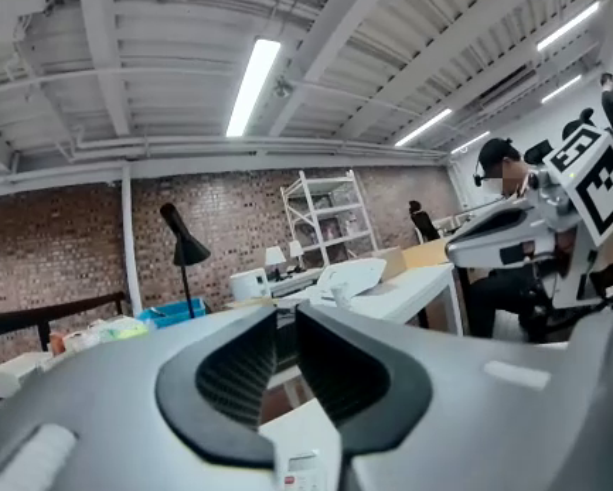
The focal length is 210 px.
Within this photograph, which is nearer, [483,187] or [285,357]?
[285,357]

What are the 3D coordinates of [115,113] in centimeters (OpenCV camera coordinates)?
(-189.2, -122.0, 136.4)

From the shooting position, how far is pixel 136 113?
1.761 meters

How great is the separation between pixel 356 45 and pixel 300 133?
1821 mm

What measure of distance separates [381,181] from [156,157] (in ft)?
14.222

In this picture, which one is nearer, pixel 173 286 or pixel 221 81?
pixel 221 81

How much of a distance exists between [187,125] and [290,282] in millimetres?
2426

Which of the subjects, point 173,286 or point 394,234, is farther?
point 394,234

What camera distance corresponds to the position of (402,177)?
4.976 metres

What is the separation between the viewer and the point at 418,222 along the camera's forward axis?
3.005m

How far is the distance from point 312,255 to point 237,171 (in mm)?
1672

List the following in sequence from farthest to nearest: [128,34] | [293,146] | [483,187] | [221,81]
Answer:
[483,187]
[293,146]
[221,81]
[128,34]

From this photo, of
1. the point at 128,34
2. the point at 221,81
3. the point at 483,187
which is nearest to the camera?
the point at 128,34

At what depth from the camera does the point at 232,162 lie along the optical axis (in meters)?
2.842

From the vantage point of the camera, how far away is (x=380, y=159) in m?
4.600

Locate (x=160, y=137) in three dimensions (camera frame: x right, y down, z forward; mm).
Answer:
(-1651, -1164, 1882)

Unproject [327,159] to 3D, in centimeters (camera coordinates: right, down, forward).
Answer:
(41.9, -159.0, 375.7)

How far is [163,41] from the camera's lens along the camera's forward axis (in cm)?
106.3

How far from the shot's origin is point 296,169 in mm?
3405

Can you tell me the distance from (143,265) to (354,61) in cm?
353.5

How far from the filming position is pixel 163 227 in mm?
2300

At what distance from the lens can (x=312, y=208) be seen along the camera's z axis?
262.1cm

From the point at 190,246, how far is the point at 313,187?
2.518 m
